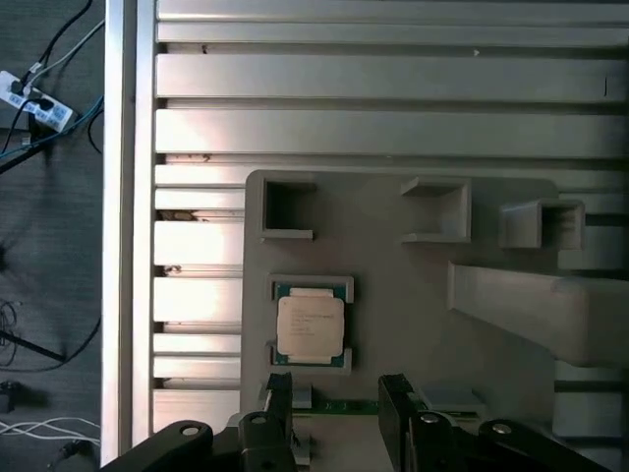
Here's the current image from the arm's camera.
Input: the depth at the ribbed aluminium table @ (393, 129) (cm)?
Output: It's 27.4 centimetres away.
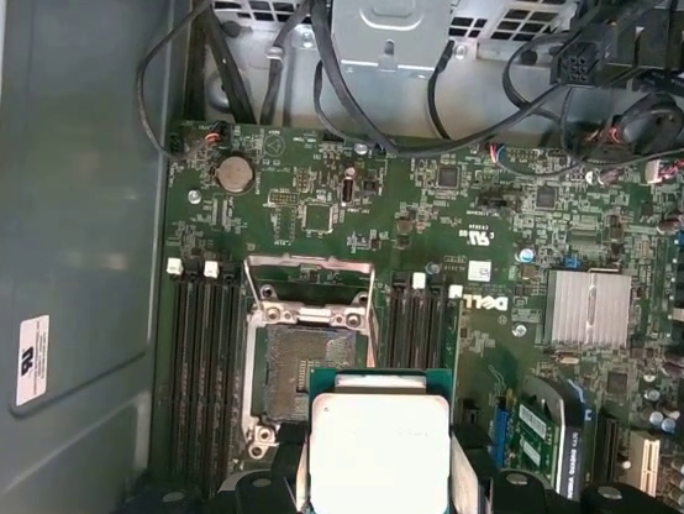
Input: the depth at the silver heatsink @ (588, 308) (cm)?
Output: It's 27.7 centimetres away.
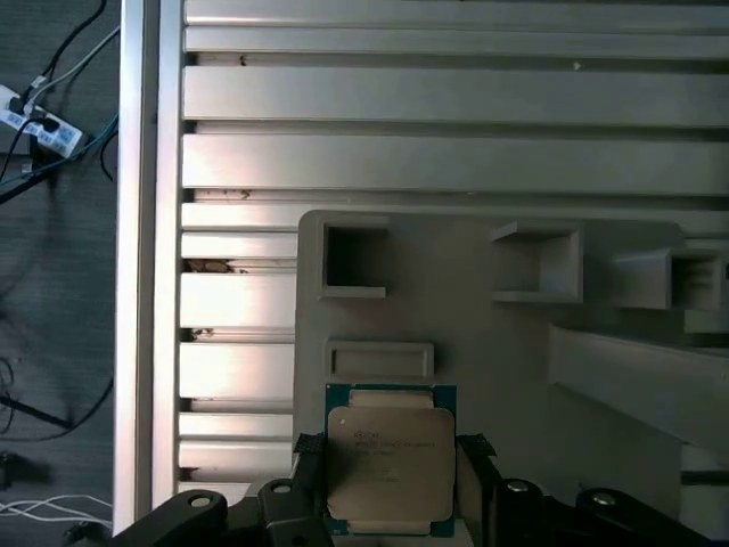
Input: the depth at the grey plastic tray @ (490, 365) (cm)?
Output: It's 24.8 centimetres away.
